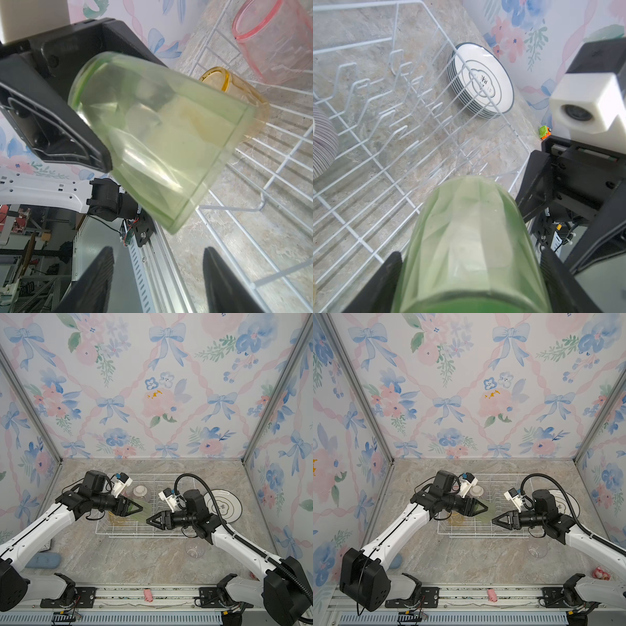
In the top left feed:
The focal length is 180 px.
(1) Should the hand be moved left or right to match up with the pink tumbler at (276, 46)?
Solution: Right.
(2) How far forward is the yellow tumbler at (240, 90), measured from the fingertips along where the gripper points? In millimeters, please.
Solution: 179 mm.
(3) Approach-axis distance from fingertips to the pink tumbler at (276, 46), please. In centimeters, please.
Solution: 18.6 cm.
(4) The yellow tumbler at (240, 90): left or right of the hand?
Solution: Right.
